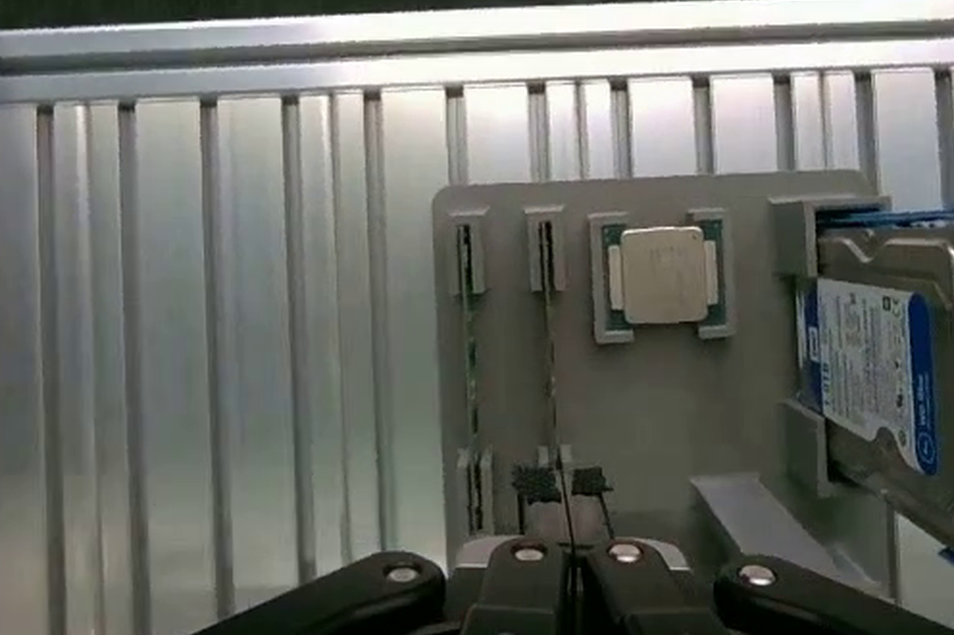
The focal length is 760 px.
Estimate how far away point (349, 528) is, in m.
0.36
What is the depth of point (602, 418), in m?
0.35
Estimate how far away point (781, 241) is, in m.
0.35
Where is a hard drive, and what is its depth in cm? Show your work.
Pixel: (945, 418)
Edge pixels: (927, 228), (946, 545)
Size in pixels = sqrt((946 - 927)^2 + (545 - 228)^2) = 318 px
True size ≈ 10.0 cm
Depth = focal length * true size / size in pixels = 760 * 10.0 / 318 = 23.9 cm
